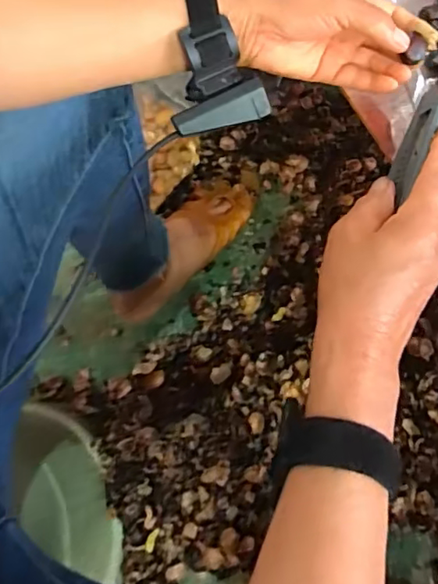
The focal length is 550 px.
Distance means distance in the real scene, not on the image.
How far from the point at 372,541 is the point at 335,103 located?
0.677 meters

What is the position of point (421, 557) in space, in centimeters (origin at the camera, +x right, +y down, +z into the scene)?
(25.3, 30.6, 74.8)

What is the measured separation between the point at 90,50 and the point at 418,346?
1.769ft

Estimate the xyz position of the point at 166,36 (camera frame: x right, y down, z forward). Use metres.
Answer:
(-0.036, -0.167, 0.346)

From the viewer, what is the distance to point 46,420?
78.8 cm

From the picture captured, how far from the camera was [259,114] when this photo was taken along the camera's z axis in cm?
38.8

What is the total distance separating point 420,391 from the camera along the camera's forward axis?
702mm

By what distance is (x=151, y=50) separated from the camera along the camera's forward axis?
350 mm

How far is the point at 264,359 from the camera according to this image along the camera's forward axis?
2.483 feet

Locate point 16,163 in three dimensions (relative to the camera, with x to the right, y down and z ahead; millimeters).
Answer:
(-135, -93, 403)

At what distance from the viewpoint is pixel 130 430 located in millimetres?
776

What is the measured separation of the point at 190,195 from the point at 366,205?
20.83 inches

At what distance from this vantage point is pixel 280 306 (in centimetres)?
78.2

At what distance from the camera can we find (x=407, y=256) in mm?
306

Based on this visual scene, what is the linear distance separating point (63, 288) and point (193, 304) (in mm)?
187

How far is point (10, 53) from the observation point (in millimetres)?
323

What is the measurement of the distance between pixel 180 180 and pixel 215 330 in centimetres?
22.3

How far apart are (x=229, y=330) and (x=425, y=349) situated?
0.260 meters
